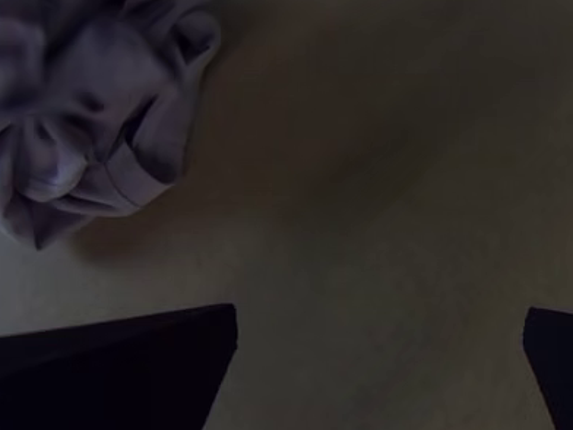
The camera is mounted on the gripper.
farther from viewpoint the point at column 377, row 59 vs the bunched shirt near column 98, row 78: the point at column 377, row 59
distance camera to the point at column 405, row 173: 10.7 in
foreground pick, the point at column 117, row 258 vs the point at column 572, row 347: the point at column 572, row 347
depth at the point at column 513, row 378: 9.8 in
